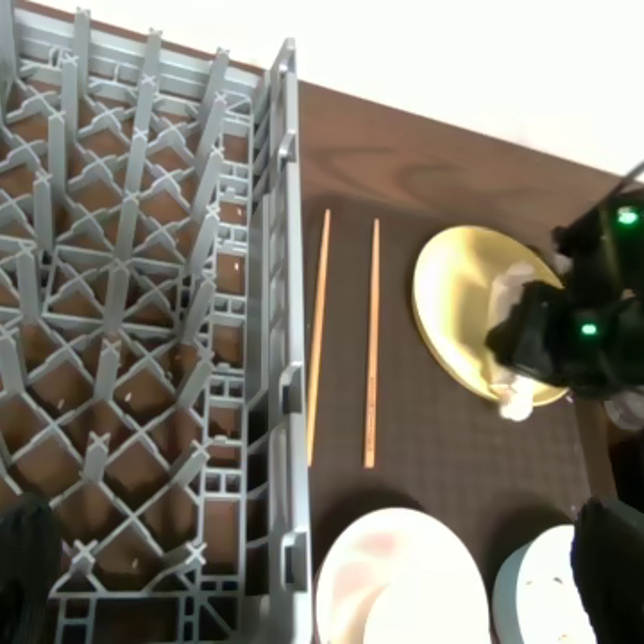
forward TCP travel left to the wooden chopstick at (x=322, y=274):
40.0 cm
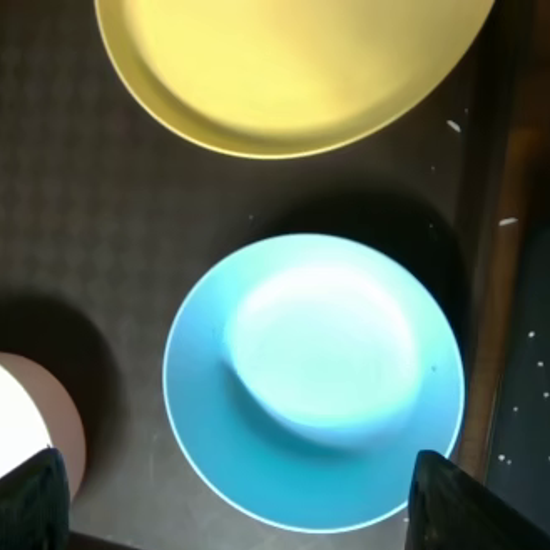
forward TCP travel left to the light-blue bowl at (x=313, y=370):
15.0 cm
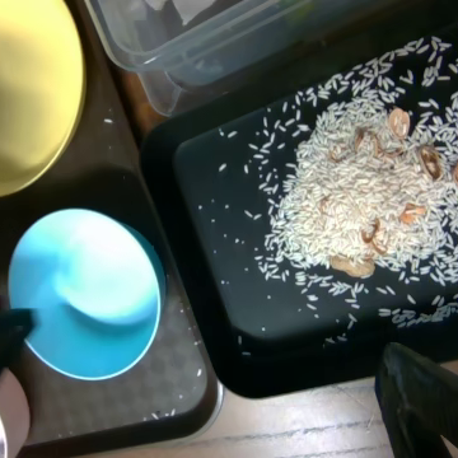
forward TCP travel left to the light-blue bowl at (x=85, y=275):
21.5 cm
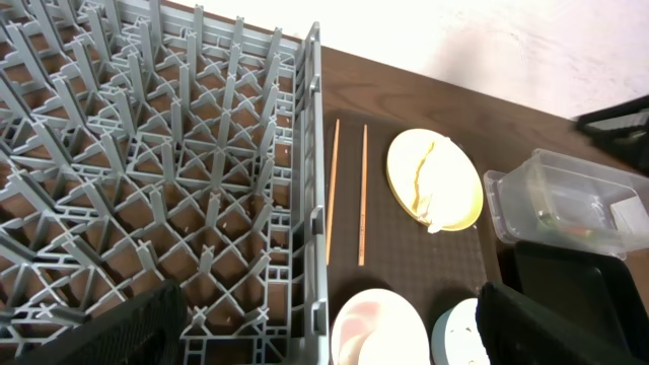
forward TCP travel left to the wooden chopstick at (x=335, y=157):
39.7 cm
